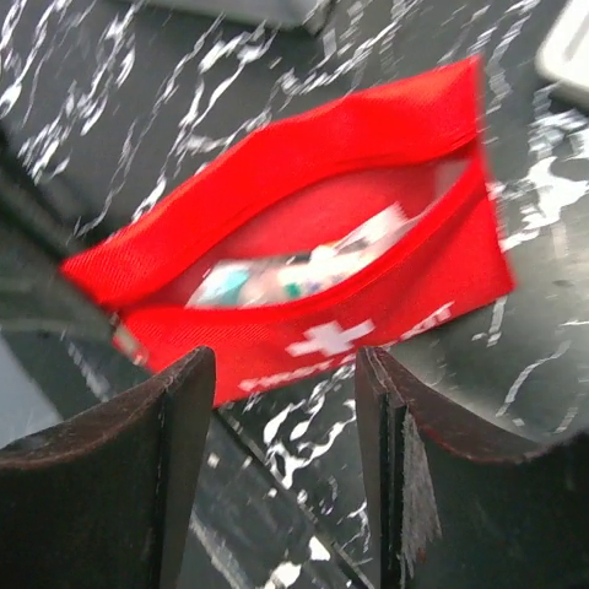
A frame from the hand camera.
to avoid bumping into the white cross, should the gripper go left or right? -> left
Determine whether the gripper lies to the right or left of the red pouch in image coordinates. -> left
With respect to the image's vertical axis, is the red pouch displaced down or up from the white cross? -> up
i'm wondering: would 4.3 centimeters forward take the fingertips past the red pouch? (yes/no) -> No.
